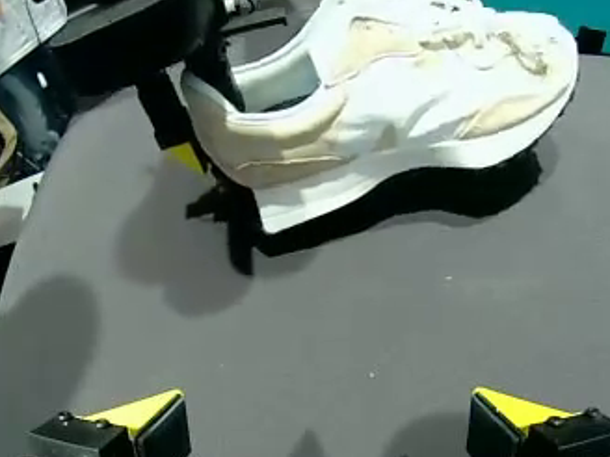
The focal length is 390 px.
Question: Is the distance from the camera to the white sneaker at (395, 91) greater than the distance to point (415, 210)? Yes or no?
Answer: no

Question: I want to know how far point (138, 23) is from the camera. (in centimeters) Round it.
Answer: 12 cm

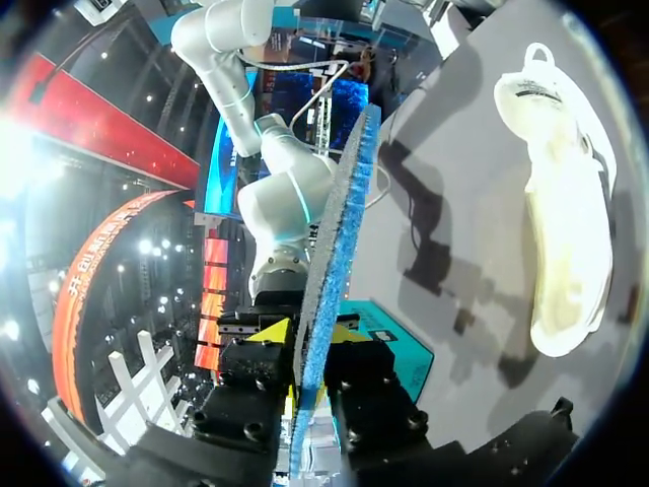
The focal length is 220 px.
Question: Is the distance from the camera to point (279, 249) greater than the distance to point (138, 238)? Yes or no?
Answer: no

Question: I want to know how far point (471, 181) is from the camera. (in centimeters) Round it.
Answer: 28 cm

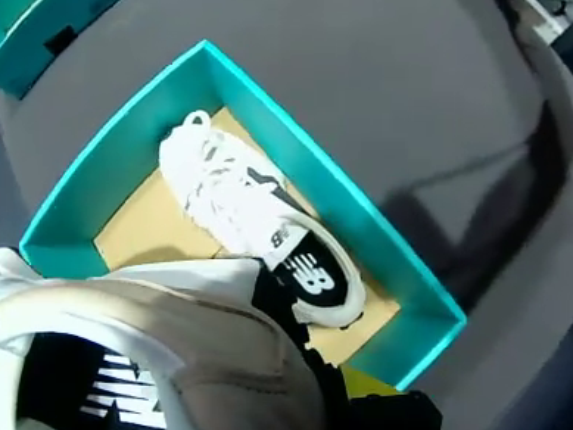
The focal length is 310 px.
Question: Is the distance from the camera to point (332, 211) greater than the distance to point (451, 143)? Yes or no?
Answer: no

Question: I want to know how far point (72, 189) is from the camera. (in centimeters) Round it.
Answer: 28 cm

